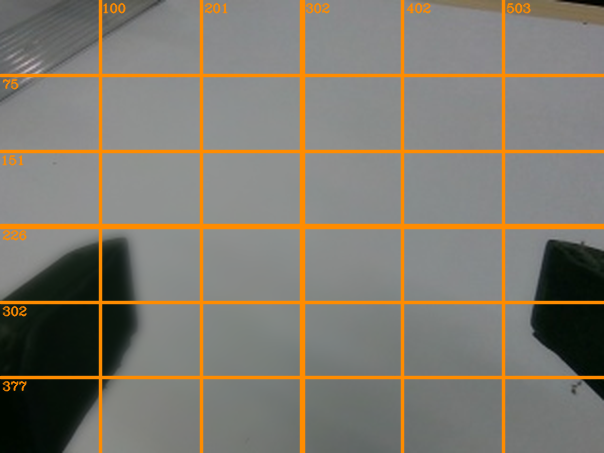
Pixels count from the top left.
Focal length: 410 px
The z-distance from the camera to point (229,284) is 190 millimeters.
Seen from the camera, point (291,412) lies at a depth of 154 millimeters.
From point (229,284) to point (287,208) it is 52 millimeters.
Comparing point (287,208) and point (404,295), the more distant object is point (287,208).
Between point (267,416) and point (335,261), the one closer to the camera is point (267,416).
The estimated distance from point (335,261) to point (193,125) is 137 millimeters.
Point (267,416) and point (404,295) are 77 millimeters apart.
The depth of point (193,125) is 264 millimeters.
